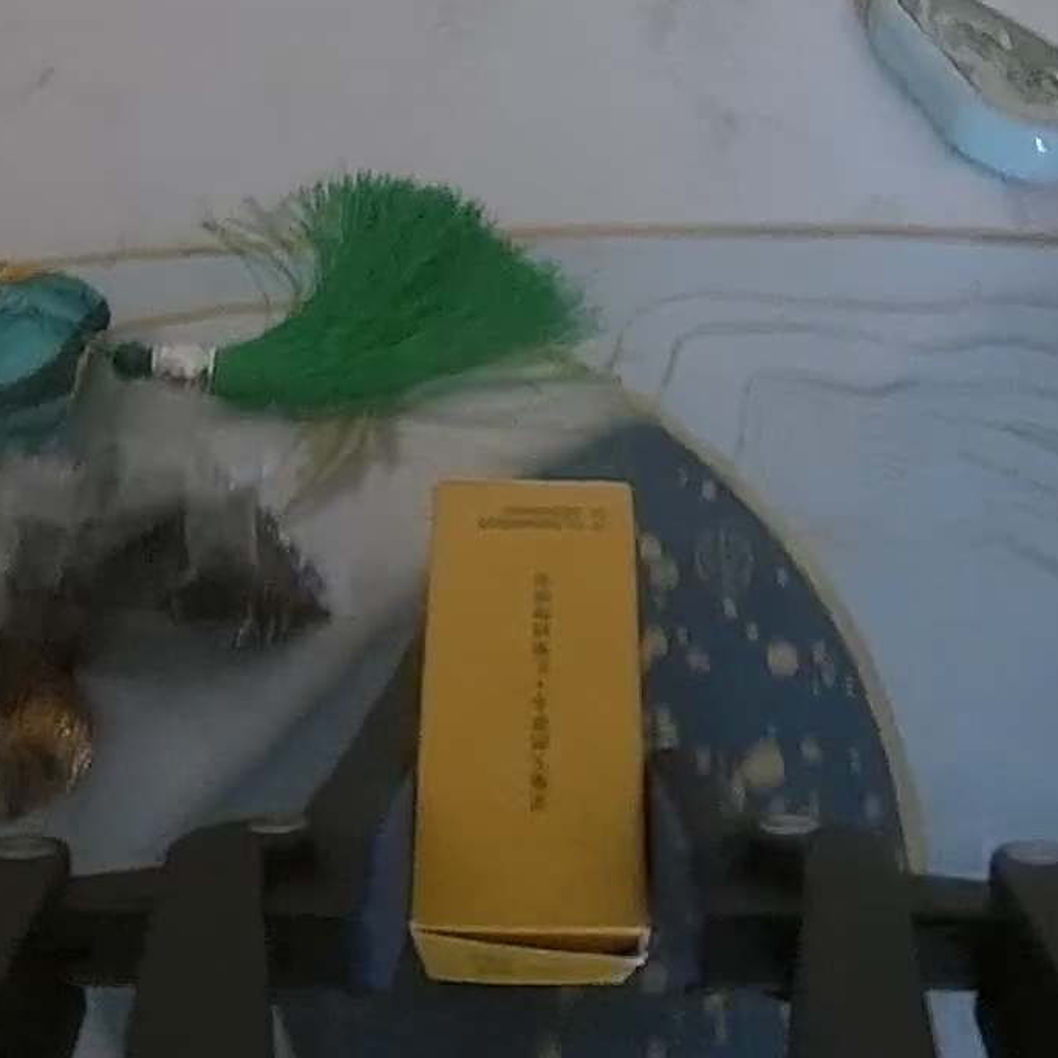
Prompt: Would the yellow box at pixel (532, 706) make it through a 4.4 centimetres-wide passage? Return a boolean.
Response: true

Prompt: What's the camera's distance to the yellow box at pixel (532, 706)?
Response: 14.0 centimetres

